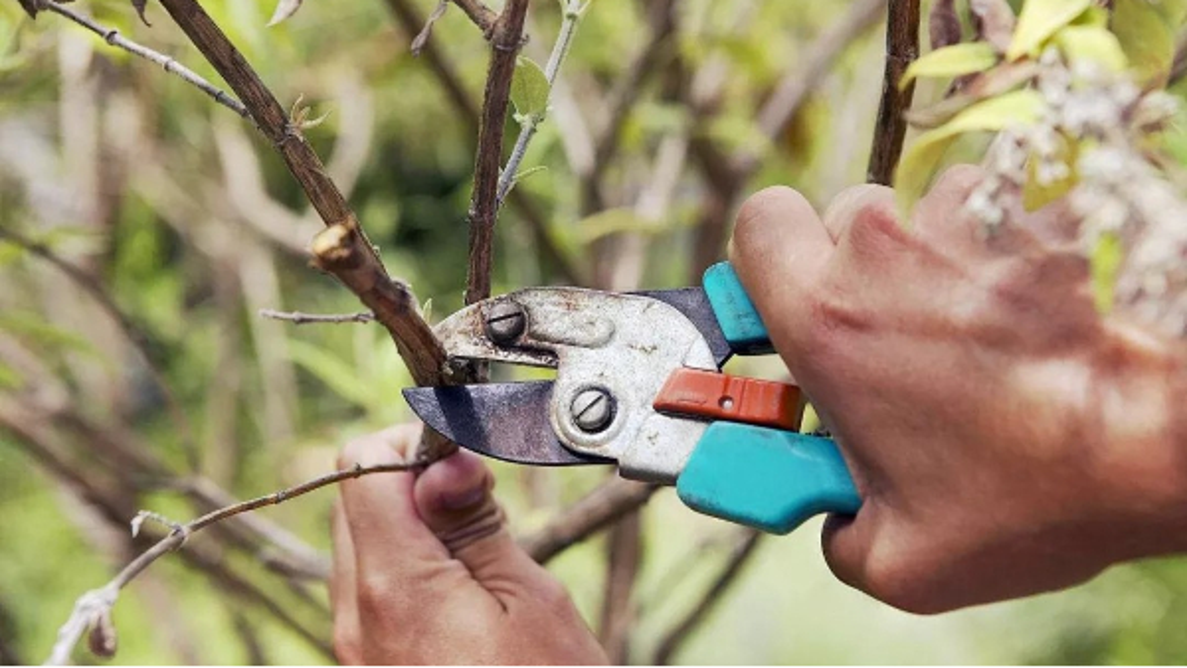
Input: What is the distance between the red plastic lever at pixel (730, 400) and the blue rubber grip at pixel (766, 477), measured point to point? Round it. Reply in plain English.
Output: 0.03 meters
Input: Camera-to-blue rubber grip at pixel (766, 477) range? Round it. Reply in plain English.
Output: About 0.60 meters from the camera.
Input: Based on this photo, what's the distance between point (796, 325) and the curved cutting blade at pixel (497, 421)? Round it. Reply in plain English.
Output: Close to 0.12 meters.
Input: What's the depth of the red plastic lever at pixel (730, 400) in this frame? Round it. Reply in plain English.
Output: The red plastic lever at pixel (730, 400) sits about 0.62 meters away.
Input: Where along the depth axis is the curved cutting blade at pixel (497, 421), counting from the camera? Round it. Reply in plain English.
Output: 0.64 meters or so.
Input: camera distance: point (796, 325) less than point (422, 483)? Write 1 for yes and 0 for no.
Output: 1
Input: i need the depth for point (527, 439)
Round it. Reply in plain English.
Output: It's 0.64 meters away.
